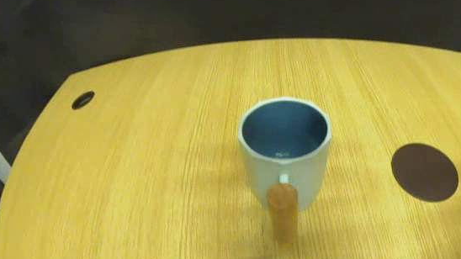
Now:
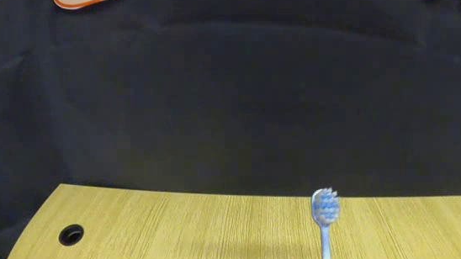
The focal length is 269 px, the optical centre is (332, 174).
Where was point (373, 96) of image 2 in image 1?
out of view
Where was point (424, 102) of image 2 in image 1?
out of view
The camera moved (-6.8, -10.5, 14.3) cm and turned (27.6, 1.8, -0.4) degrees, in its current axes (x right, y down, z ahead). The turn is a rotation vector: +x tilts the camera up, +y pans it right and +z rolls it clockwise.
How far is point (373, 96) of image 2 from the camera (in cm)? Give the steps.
Match in image 1: out of view, so can't triangulate
Depth ≈ 36.8 cm
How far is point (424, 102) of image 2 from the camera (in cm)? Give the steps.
Match in image 1: out of view, so can't triangulate
Depth ≈ 37.8 cm
